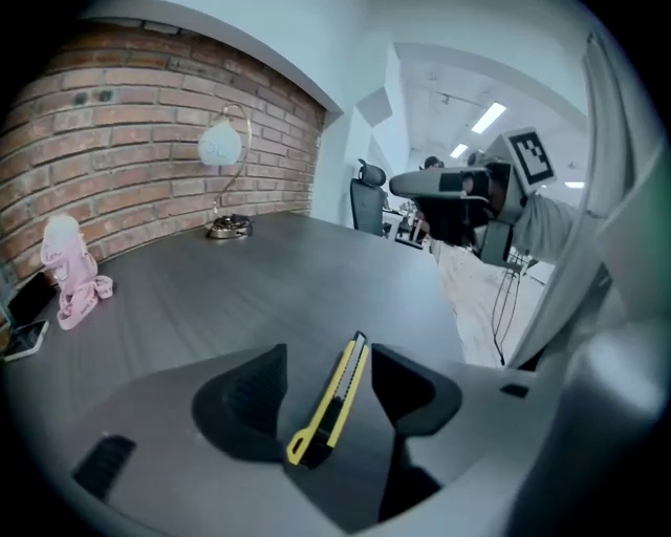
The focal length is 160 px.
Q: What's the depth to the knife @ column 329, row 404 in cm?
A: It's about 12.4 centimeters away.
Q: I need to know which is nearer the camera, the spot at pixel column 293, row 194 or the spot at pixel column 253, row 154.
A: The spot at pixel column 253, row 154 is closer.
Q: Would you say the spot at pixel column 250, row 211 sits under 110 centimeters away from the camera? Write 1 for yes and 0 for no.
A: 1
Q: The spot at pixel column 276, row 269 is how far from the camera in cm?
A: About 33.7 centimeters from the camera.
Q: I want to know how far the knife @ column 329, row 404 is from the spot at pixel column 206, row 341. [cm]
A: About 16.7 centimeters, straight-line.
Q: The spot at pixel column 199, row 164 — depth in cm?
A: 37.6 centimeters.
